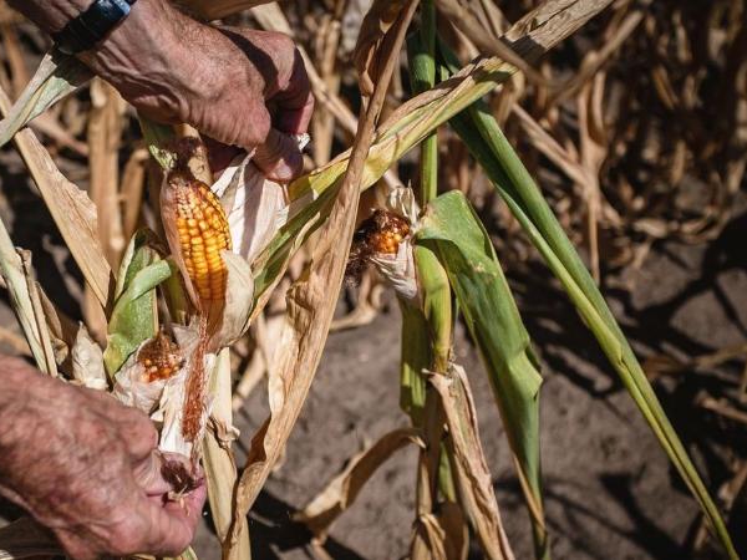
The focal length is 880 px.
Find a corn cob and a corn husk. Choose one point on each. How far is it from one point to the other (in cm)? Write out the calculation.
Corn cob: pixel (201, 239), depth ≈ 54.3 cm
Corn husk: pixel (184, 396), depth ≈ 56.0 cm
Gap across the image ≈ 10.0 cm
Depth gap = 56.0 - 54.3 = 1.7 cm
Total distance = √(gap across the image² + depth gap²) = √(10.0² + 1.7²) = 10.1 cm
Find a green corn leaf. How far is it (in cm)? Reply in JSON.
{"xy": [491, 327], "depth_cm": 56.1}
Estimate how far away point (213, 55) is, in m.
0.562
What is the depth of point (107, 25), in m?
0.512
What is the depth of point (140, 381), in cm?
55.1
